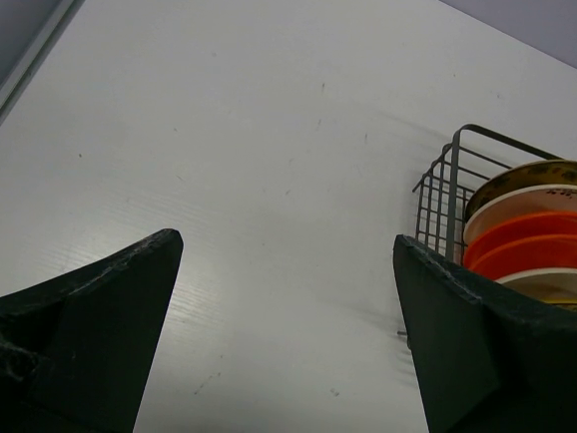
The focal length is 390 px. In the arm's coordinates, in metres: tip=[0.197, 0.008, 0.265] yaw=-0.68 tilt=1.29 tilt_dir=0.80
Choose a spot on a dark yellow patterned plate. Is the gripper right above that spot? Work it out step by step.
Dark yellow patterned plate: at (567, 173)
Spot straight below the gripper: (210, 310)
Error right in the picture ≈ 0.333 m
Error up in the picture ≈ 0.138 m
Picture right, in the arm's axes = (cos(yaw), sin(yaw)) = (cos(-0.68), sin(-0.68)) = (0.778, -0.629)
Picture up, in the arm's axes = (-sin(yaw), cos(yaw)) = (0.629, 0.778)
Move = error right * picture right + error up * picture up = 0.333 * (0.778, -0.629) + 0.138 * (0.629, 0.778) = (0.346, -0.102) m
Goal = tip + move = (0.197, 0.008) + (0.346, -0.102) = (0.543, -0.094) m
Length of the move = sqrt(0.346^2 + (-0.102)^2) = 0.361 m
Lined up (within 0.02 m)? 0.361 >= 0.02, so no
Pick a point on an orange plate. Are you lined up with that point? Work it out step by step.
Orange plate: at (545, 250)
Spot straight below the gripper: (210, 310)
Error right in the picture ≈ 0.289 m
Error up in the picture ≈ 0.054 m
Picture right, in the arm's axes = (cos(yaw), sin(yaw)) = (cos(-0.68), sin(-0.68)) = (0.778, -0.629)
Picture up, in the arm's axes = (-sin(yaw), cos(yaw)) = (0.629, 0.778)
Move = error right * picture right + error up * picture up = 0.289 * (0.778, -0.629) + 0.054 * (0.629, 0.778) = (0.259, -0.140) m
Goal = tip + move = (0.197, 0.008) + (0.259, -0.140) = (0.456, -0.132) m
Length of the move = sqrt(0.259^2 + (-0.140)^2) = 0.294 m
Lined up (within 0.02 m)? 0.294 >= 0.02, so no
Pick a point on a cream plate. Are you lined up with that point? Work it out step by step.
Cream plate: at (534, 199)
Spot straight below the gripper: (210, 310)
Error right in the picture ≈ 0.299 m
Error up in the picture ≈ 0.111 m
Picture right, in the arm's axes = (cos(yaw), sin(yaw)) = (cos(-0.68), sin(-0.68)) = (0.778, -0.629)
Picture up, in the arm's axes = (-sin(yaw), cos(yaw)) = (0.629, 0.778)
Move = error right * picture right + error up * picture up = 0.299 * (0.778, -0.629) + 0.111 * (0.629, 0.778) = (0.302, -0.102) m
Goal = tip + move = (0.197, 0.008) + (0.302, -0.102) = (0.499, -0.094) m
Length of the move = sqrt(0.302^2 + (-0.102)^2) = 0.319 m
Lined up (within 0.02 m)? 0.319 >= 0.02, so no
